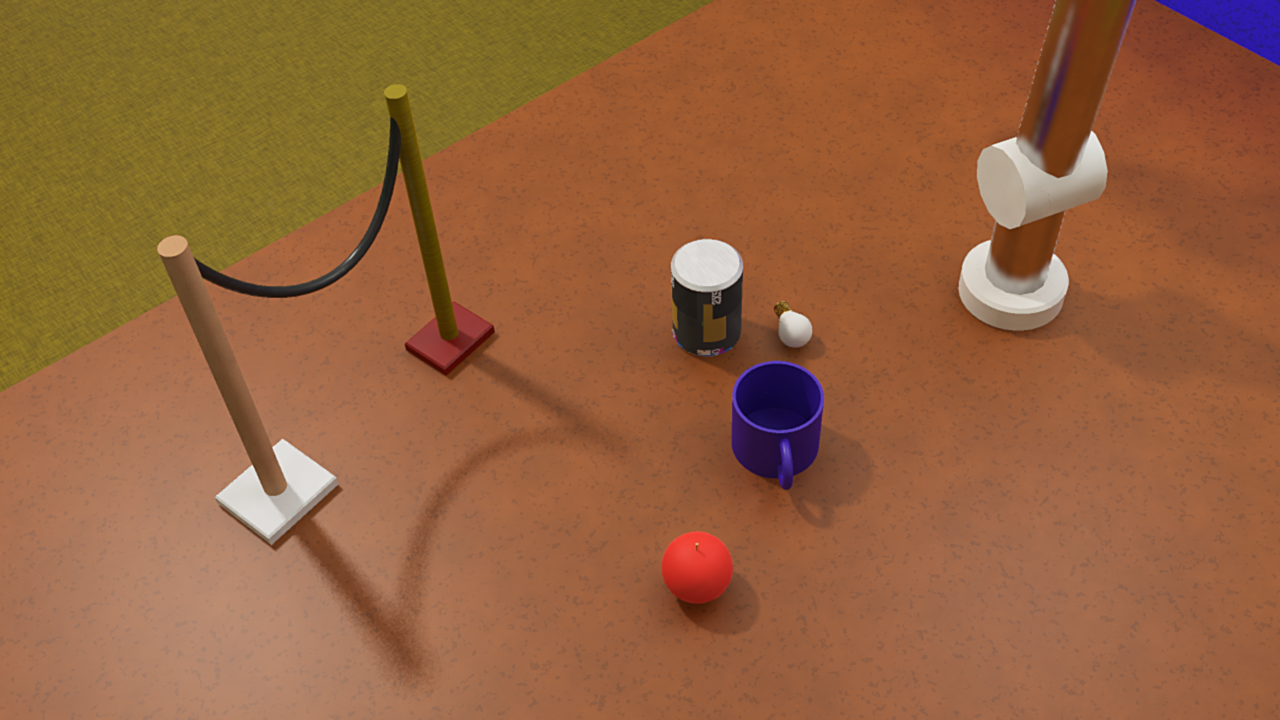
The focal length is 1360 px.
Of the mug at (776, 408) and the surface at (94, 105), nearest the camera position is the mug at (776, 408).
The distance separating the bulb at (792, 326) and the surface at (249, 401) is roughly 56 cm.
The distance separating the can at (707, 297) and the surface at (858, 44) is roughly 58 cm.
The distance between the lens and the can at (707, 297) is 137 cm.
In this photo, of the surface at (858, 44) and the surface at (673, 325), the more distant one is the surface at (858, 44).
Of the two, the surface at (426, 360) and the surface at (249, 401), the farther is the surface at (426, 360).
